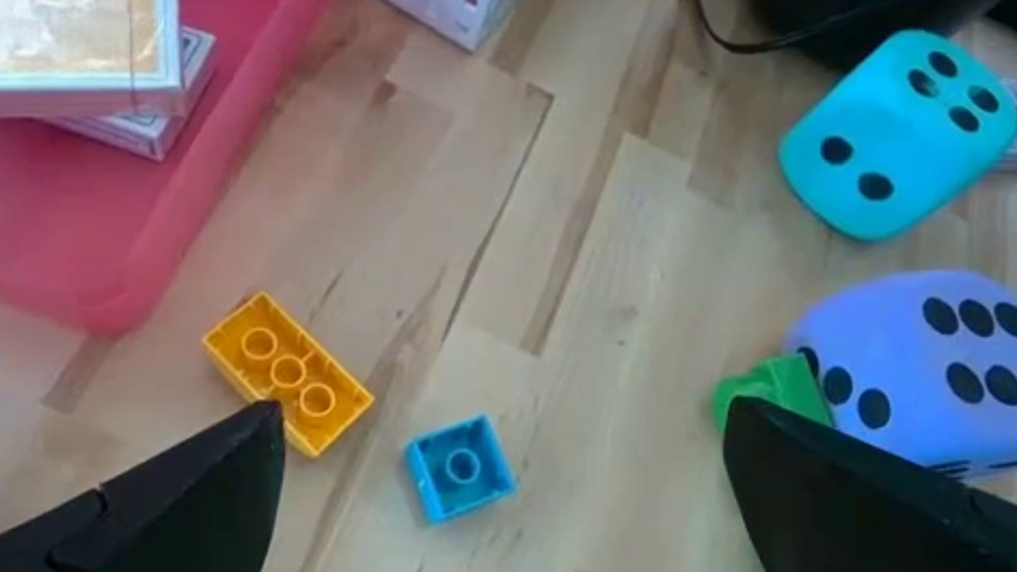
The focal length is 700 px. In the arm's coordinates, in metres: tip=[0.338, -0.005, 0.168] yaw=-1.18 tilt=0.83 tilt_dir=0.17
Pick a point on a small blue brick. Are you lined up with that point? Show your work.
Small blue brick: pixel (456, 462)
Spot straight below the gripper: (366, 555)
Offset right in the image ~ 0.032 m
Offset up in the image ~ 0.034 m
Image right, in the arm's axes = (cos(yaw), sin(yaw)) = (cos(-1.18), sin(-1.18)) = (0.381, -0.925)
Image up, in the arm's axes = (-sin(yaw), cos(yaw)) = (0.925, 0.381)
Move = offset right * image right + offset up * image up = 0.032 * (0.381, -0.925) + 0.034 * (0.925, 0.381) = (0.044, -0.017) m
New position = tip + move = (0.338, -0.005) + (0.044, -0.017) = (0.382, -0.022) m
Distance to move = sqrt(0.044**2 + (-0.017)**2) = 0.047 m
Lined up (within 0.02 m)? 0.047 >= 0.02, so no
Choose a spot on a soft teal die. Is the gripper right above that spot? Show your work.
Soft teal die: pixel (907, 128)
Spot straight below the gripper: (366, 555)
Offset right in the image ~ 0.248 m
Offset up in the image ~ 0.196 m
Image right, in the arm's axes = (cos(yaw), sin(yaw)) = (cos(-1.18), sin(-1.18)) = (0.381, -0.925)
Image up, in the arm's axes = (-sin(yaw), cos(yaw)) = (0.925, 0.381)
Move = offset right * image right + offset up * image up = 0.248 * (0.381, -0.925) + 0.196 * (0.925, 0.381) = (0.276, -0.155) m
New position = tip + move = (0.338, -0.005) + (0.276, -0.155) = (0.614, -0.160) m
Distance to move = sqrt(0.276**2 + (-0.155)**2) = 0.317 m
Lined up (within 0.02 m)? 0.317 >= 0.02, so no
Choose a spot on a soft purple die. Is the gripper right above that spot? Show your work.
Soft purple die: pixel (927, 348)
Spot straight below the gripper: (366, 555)
Offset right in the image ~ 0.209 m
Offset up in the image ~ 0.073 m
Image right, in the arm's axes = (cos(yaw), sin(yaw)) = (cos(-1.18), sin(-1.18)) = (0.381, -0.925)
Image up, in the arm's axes = (-sin(yaw), cos(yaw)) = (0.925, 0.381)
Move = offset right * image right + offset up * image up = 0.209 * (0.381, -0.925) + 0.073 * (0.925, 0.381) = (0.147, -0.166) m
New position = tip + move = (0.338, -0.005) + (0.147, -0.166) = (0.485, -0.171) m
Distance to move = sqrt(0.147**2 + (-0.166)**2) = 0.222 m
Lined up (within 0.02 m)? 0.222 >= 0.02, so no
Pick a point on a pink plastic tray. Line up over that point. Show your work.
Pink plastic tray: pixel (39, 219)
Spot straight below the gripper: (366, 555)
Offset right in the image ~ -0.147 m
Offset up in the image ~ 0.132 m
Image right, in the arm's axes = (cos(yaw), sin(yaw)) = (cos(-1.18), sin(-1.18)) = (0.381, -0.925)
Image up, in the arm's axes = (-sin(yaw), cos(yaw)) = (0.925, 0.381)
Move = offset right * image right + offset up * image up = -0.147 * (0.381, -0.925) + 0.132 * (0.925, 0.381) = (0.066, 0.186) m
New position = tip + move = (0.338, -0.005) + (0.066, 0.186) = (0.404, 0.181) m
Distance to move = sqrt(0.066**2 + 0.186**2) = 0.197 m
Already lined up (within 0.02 m)? 0.197 >= 0.02, so no
